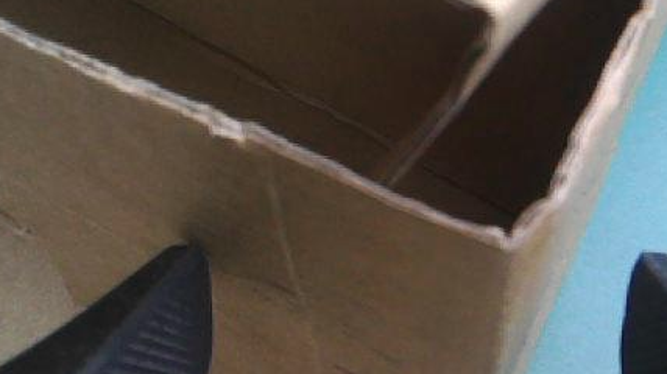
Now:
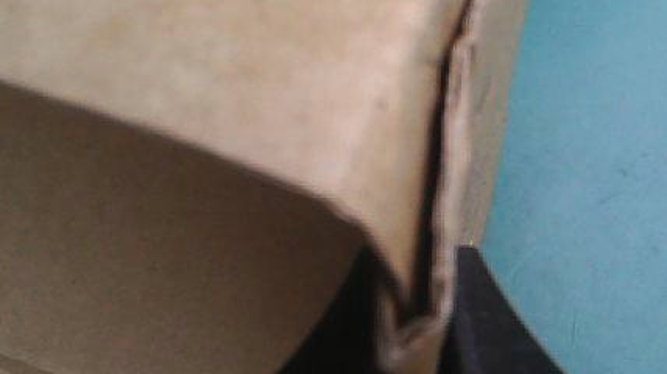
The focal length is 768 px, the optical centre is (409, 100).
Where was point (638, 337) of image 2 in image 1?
out of view
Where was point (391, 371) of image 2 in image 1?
on the gripper
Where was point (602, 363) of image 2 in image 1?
out of view
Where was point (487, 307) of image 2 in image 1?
on the gripper
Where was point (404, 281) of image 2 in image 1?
on the gripper
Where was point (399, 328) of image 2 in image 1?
on the gripper
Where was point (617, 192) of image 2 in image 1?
out of view
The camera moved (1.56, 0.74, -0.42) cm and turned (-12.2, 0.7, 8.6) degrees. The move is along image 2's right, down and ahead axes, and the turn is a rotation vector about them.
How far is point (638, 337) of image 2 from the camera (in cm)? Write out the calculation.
Same point in image 1: out of view, so can't triangulate
Depth by eye ~ 24.8 cm
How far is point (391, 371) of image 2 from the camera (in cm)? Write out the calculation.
Same point in image 1: it moves with the camera, so can't triangulate
Depth by eye ~ 8.4 cm
